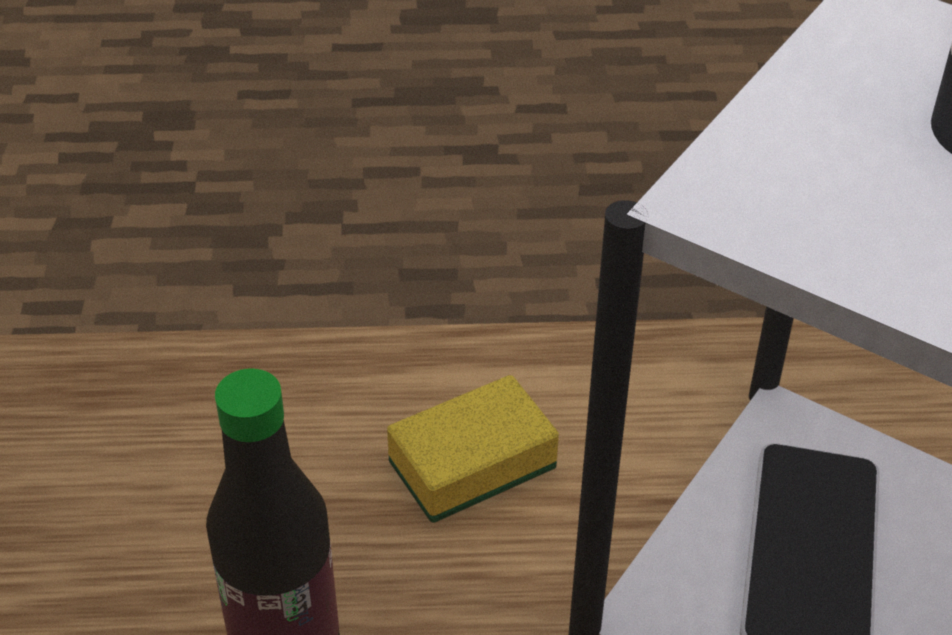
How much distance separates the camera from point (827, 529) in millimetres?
889

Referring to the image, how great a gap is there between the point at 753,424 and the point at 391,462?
0.23m

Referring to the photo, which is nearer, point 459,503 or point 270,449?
point 270,449

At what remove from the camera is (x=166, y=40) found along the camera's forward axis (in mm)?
2891

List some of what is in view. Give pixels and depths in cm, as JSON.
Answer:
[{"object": "bottle", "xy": [267, 520], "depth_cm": 71.9}]

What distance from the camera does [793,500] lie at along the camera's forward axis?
0.91 metres

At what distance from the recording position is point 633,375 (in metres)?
1.01

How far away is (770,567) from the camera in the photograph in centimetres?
87.0

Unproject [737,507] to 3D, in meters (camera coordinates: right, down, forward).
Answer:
(0.158, 0.115, 0.911)

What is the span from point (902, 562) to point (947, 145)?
1.022 ft

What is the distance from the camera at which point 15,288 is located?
94.66 inches

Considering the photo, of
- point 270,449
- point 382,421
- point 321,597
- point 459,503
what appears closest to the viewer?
point 270,449

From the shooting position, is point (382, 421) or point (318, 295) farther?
point (318, 295)

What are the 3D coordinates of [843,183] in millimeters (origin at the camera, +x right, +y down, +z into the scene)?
(158, -58, 650)

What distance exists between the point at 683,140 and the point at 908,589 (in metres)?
1.88

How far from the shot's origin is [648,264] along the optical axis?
8.046 feet

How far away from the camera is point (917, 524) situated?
0.90 metres

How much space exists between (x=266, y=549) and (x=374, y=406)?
27.1cm
